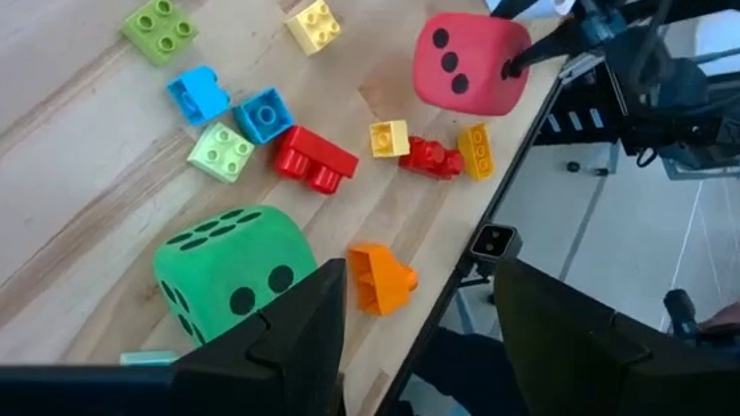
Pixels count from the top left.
[request] Identify whichever of the point at [654, 138] and the point at [91, 85] lies farther from the camera. Answer in a sentence.
[reply] Ranking the point at [654, 138] and the point at [91, 85] by depth, the farther comes out as the point at [654, 138].
[request] Let me know the depth of the point at [231, 343]. Answer in a sentence.
[reply] The z-distance from the camera to the point at [231, 343] is 65 millimetres.
[request] depth of the point at [11, 211]
Answer in a sentence.
[reply] From the lens, the point at [11, 211] is about 250 millimetres away.
[request] How far apart are the point at [91, 85] and the point at [340, 130] in real space, point to point? Answer in a sentence.
[reply] The segment joining the point at [91, 85] and the point at [340, 130] has a length of 190 millimetres.
[request] What's the distance between the point at [651, 294] and the point at [11, 211]? Answer in a sentence.
[reply] Measured in 3D, the distance from the point at [651, 294] to the point at [11, 211] is 3843 millimetres.
[request] What's the distance between the point at [231, 343] and the point at [602, 282]? Answer in a sentence.
[reply] The point at [602, 282] lies at a distance from the point at [231, 343] of about 3009 millimetres.
